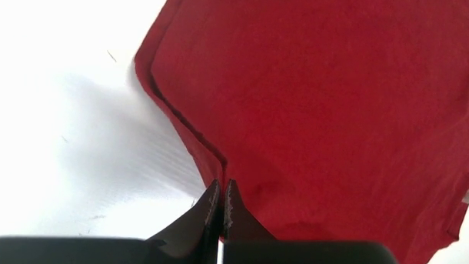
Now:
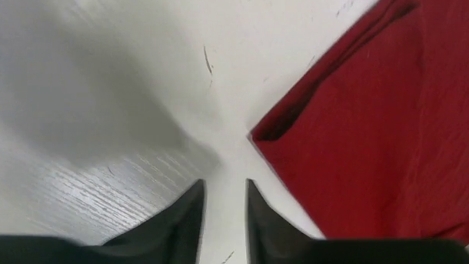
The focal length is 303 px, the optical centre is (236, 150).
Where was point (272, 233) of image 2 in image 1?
on the gripper
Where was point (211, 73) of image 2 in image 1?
[116, 63]
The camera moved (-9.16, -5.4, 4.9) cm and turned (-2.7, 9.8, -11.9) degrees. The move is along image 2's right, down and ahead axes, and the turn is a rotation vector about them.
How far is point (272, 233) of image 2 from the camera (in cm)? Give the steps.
In image 1: it moves with the camera, so can't triangulate
Depth ≈ 8.3 cm
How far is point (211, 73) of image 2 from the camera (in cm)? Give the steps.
In image 1: (116, 63)
Lens distortion: small
Without the rotation = (116, 63) rotated by (2.7, -9.8, 11.9) degrees = (74, 8)
Shift in x = 74 − 211 = -137 px
Pixels from centre = 74 − 236 = -162 px
Depth = (focal length × move right − pixels from centre × move ahead) ÷ shift = (303 × (-9.16) − (-162) × 4.9) ÷ (-137) = (-2775.48 − (-793.8)) ÷ (-137) = -1981.68 ÷ (-137) = 14.5 cm
